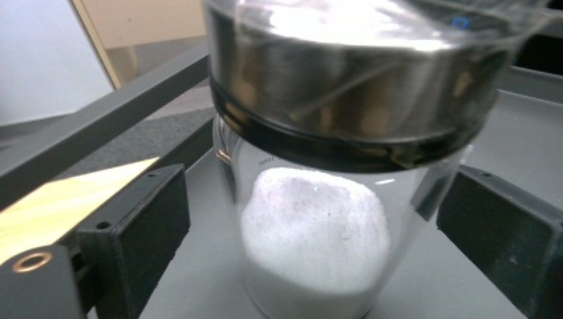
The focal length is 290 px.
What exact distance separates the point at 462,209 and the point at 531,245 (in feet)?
0.069

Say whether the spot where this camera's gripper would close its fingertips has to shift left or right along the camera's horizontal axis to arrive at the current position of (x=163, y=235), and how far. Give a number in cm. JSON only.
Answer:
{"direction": "left", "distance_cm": 4.2}

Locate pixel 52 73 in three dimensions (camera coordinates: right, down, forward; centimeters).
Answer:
(-97.9, -36.7, 122.0)

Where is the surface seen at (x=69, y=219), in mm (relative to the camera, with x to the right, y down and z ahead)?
(-222, 63, 300)

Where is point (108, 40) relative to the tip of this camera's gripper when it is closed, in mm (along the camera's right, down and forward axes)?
(-744, -512, 1097)

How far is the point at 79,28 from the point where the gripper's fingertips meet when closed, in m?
1.423

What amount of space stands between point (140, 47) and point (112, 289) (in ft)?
4.892

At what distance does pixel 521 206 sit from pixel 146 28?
4.702ft

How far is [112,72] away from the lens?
1.292m

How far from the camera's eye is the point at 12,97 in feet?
4.049

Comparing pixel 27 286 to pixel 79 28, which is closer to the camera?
pixel 27 286

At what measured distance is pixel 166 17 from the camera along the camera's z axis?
3.967 feet

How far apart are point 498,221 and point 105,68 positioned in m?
1.522

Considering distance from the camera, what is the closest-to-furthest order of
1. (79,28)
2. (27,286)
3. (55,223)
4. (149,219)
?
1. (27,286)
2. (149,219)
3. (55,223)
4. (79,28)

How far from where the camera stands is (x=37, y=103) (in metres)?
1.279

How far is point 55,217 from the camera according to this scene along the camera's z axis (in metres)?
0.300

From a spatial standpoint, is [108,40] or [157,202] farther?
[108,40]

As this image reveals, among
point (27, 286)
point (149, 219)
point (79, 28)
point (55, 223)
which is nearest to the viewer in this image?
point (27, 286)

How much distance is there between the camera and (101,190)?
0.332 meters

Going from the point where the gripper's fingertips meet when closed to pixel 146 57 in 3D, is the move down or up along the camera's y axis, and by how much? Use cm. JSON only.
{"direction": "up", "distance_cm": 48.8}

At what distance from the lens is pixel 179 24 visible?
4.076 feet

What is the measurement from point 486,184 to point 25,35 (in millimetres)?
1544

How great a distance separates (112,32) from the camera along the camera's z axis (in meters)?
1.194

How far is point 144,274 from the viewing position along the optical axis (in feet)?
0.226

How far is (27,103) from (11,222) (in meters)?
1.329

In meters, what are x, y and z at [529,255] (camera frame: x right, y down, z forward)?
(0.057, 0.022, 0.067)

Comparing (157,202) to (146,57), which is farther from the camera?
(146,57)
